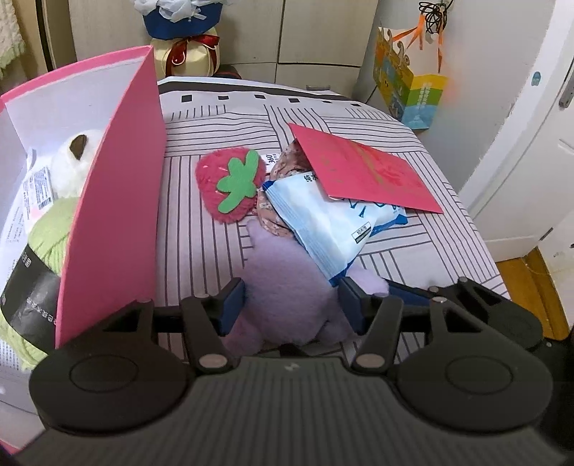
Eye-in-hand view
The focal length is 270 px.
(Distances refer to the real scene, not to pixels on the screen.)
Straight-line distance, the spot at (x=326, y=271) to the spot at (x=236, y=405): 124 millimeters.
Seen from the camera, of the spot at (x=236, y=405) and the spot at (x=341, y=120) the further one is the spot at (x=341, y=120).
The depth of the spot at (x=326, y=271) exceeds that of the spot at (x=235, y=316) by 40 millimeters.
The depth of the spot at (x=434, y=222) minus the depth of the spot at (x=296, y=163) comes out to 44 millimeters.
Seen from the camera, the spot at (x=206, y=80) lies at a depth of 379 millimeters.
